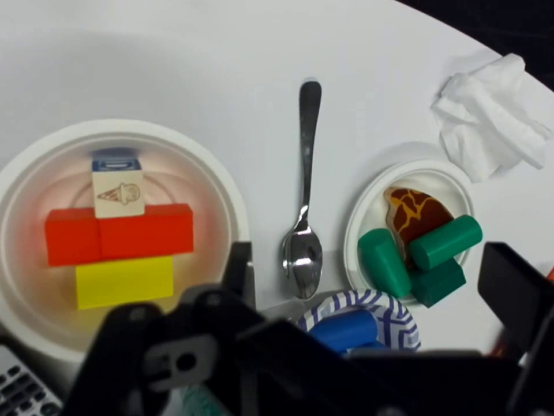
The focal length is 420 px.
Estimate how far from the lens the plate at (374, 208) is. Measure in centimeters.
38.3
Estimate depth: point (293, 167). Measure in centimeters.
35.3
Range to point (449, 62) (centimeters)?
37.9
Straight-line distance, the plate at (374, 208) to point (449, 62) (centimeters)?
14.7
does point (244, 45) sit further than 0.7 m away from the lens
No
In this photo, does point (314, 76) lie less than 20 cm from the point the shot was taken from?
No
